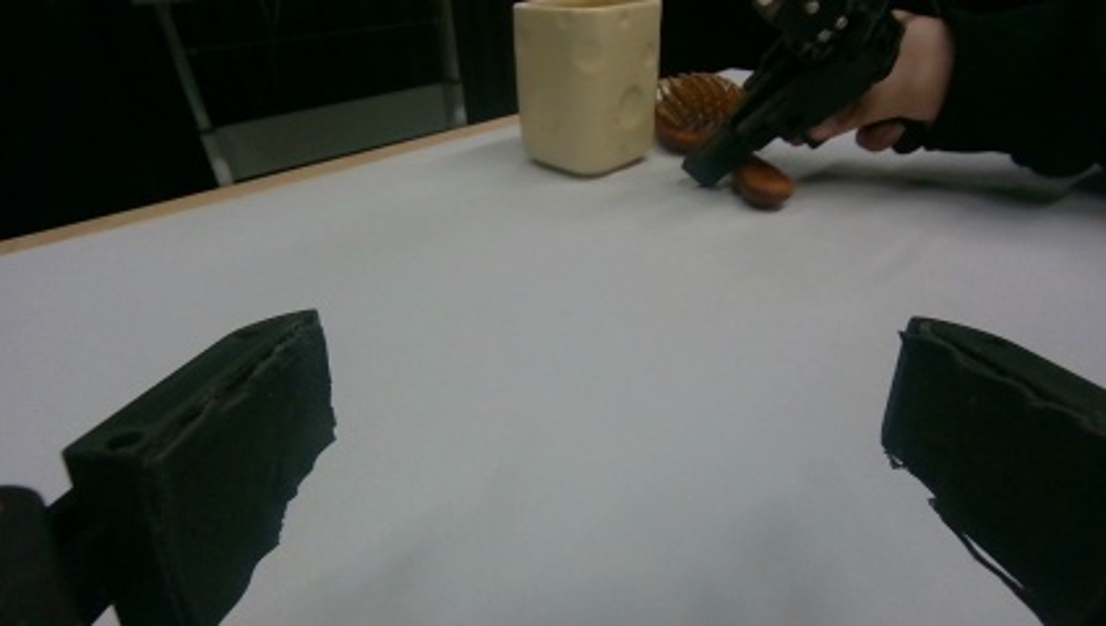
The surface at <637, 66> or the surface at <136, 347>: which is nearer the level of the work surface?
the surface at <136, 347>
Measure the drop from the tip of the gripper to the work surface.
7.7 centimetres
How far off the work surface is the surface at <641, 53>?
8.2 centimetres
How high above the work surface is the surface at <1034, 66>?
8.1 centimetres
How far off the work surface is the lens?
14.5 centimetres
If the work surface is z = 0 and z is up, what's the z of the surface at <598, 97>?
6.0 centimetres
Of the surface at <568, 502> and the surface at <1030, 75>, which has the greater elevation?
the surface at <1030, 75>
